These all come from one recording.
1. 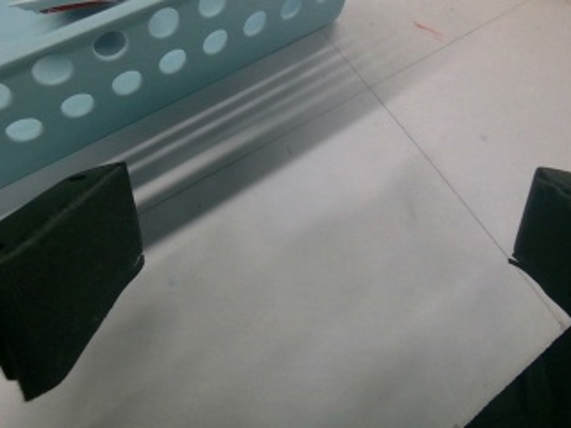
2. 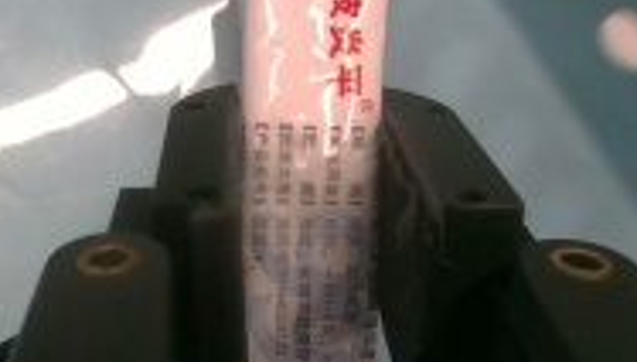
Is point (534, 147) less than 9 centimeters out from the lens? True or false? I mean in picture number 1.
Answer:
false
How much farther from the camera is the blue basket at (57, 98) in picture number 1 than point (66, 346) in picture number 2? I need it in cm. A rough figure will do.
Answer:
4 centimeters
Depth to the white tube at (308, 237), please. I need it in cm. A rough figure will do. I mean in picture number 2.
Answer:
9 centimeters
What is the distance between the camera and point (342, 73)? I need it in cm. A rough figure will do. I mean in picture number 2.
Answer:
9 centimeters
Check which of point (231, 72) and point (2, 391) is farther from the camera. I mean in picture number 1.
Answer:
point (231, 72)
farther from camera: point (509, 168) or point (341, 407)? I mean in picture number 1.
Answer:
point (509, 168)
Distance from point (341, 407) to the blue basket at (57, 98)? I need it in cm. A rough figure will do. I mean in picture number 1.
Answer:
11 centimeters
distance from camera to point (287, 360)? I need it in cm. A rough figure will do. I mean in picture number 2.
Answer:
9 centimeters
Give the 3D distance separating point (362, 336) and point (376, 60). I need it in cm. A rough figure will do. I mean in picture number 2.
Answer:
3 centimeters
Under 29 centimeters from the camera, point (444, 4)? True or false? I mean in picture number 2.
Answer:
true
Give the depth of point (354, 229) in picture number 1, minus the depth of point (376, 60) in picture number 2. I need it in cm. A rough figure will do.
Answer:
4 centimeters
